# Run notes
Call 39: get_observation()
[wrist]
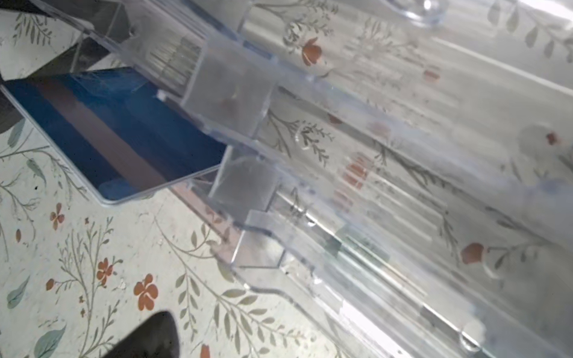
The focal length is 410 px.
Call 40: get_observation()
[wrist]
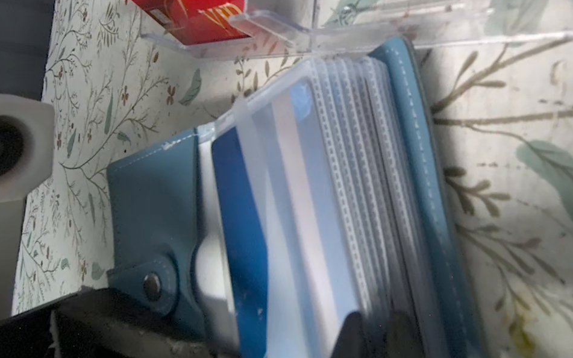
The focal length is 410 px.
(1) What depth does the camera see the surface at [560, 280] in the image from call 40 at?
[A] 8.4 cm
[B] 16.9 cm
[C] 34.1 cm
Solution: A
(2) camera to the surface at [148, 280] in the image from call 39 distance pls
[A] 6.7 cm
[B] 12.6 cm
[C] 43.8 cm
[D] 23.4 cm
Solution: D
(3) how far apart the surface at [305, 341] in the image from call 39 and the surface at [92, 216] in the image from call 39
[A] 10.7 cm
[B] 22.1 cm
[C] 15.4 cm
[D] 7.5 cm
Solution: C
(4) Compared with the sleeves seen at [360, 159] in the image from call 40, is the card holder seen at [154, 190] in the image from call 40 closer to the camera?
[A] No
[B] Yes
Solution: A
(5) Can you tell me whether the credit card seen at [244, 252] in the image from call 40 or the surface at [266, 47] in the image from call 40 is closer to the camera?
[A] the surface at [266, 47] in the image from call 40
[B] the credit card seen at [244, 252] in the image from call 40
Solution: B
